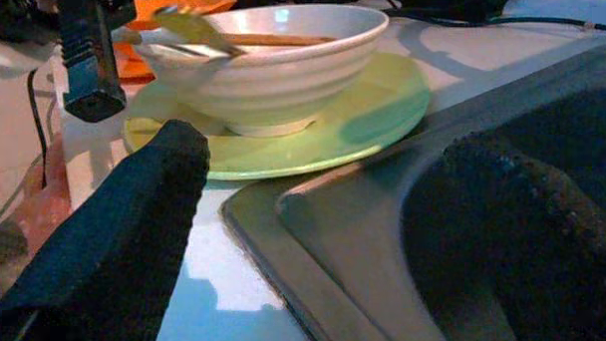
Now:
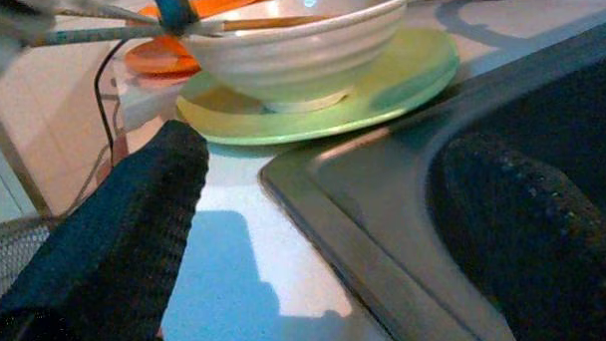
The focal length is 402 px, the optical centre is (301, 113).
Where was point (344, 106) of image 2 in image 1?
[312, 134]
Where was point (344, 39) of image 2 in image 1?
[322, 70]
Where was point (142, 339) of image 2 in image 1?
on the gripper
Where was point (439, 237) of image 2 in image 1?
[417, 294]
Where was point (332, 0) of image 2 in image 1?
[305, 19]
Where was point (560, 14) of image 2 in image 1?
[516, 48]
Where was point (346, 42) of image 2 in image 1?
[323, 73]
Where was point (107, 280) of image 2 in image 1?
on the gripper
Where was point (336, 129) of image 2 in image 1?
[306, 167]
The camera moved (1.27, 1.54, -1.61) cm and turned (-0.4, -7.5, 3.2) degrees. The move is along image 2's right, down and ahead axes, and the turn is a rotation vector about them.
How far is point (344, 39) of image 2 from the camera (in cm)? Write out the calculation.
In image 1: (322, 70)
Lens distortion: small
With the camera's turn undone = (322, 70) rotated by (0.4, 7.5, -3.2) degrees = (373, 64)
Disparity in x = 373 − 344 = 29 px
Pixels from centre = 373 − 301 = 72 px
Depth = (focal length × move right − pixels from centre × move ahead) ÷ disparity = (402 × 1.27 − 72 × (-1.61)) ÷ 29 = (510.54 − (-115.92)) ÷ 29 = 626.46 ÷ 29 = 21.6 cm
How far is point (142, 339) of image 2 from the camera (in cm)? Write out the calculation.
In image 1: it moves with the camera, so can't triangulate
Depth by eye ≈ 6.5 cm
